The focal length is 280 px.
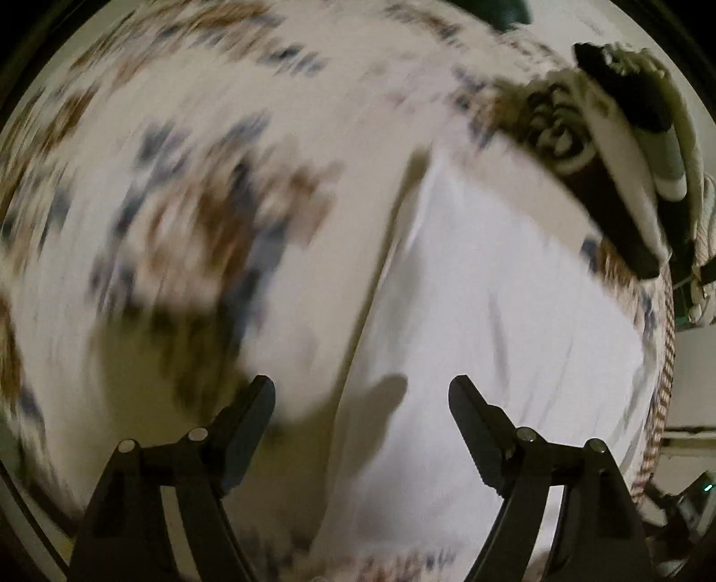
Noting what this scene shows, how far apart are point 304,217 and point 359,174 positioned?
0.06m

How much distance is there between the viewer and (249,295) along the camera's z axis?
0.563 feet

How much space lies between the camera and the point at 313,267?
7.25 inches

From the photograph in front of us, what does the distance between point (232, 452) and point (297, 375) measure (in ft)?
0.34

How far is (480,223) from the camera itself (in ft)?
0.73

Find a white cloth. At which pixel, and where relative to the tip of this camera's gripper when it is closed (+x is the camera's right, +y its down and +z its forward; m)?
(483, 278), offset (0.104, -0.058, 0.084)

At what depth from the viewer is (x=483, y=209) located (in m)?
0.23

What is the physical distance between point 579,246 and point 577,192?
89 millimetres

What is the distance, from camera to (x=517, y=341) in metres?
0.21

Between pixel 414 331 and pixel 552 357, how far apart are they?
0.520 ft

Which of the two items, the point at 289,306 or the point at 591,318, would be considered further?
the point at 591,318

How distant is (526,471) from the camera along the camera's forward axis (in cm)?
5.5

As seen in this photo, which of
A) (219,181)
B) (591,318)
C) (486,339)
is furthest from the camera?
(591,318)

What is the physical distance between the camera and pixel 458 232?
215 mm

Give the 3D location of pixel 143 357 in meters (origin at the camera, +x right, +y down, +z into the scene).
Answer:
(-0.152, 0.036, 0.146)

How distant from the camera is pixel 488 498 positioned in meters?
0.19

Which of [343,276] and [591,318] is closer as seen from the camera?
[343,276]

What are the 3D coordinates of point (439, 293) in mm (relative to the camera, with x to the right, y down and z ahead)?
(59, -10, 202)
